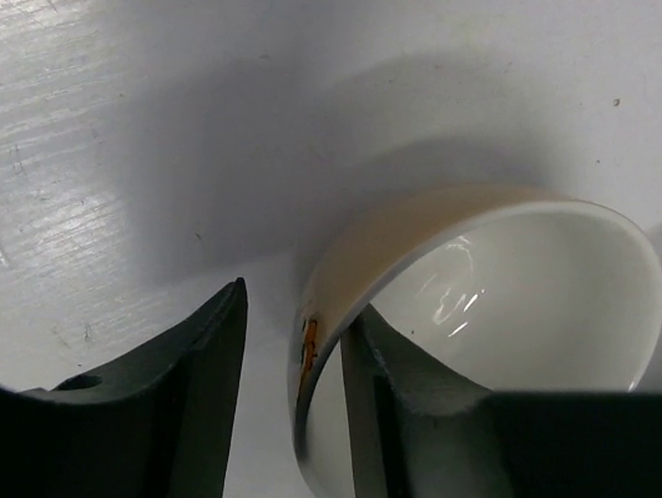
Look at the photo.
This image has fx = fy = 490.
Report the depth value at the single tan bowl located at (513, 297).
177 mm.

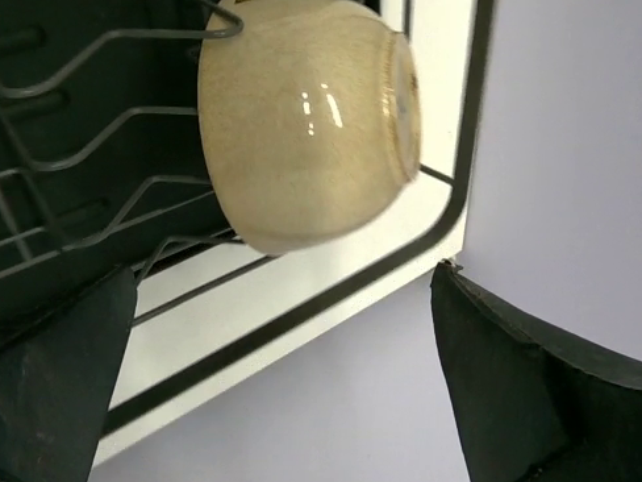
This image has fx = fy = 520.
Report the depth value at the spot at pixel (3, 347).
87 mm.

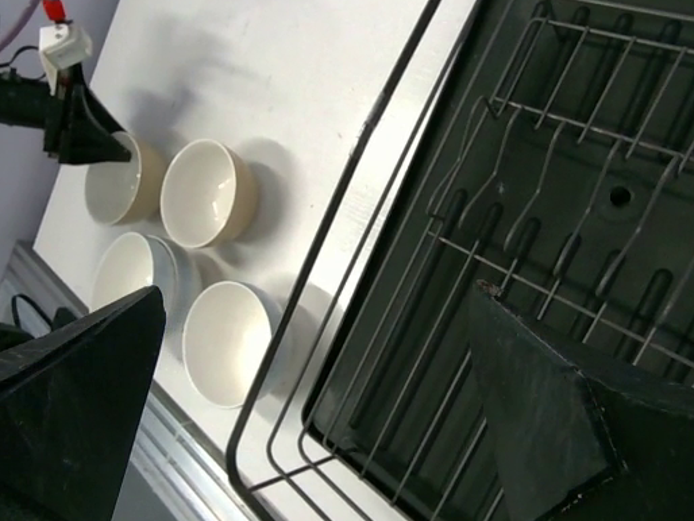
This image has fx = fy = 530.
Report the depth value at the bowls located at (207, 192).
597 mm.

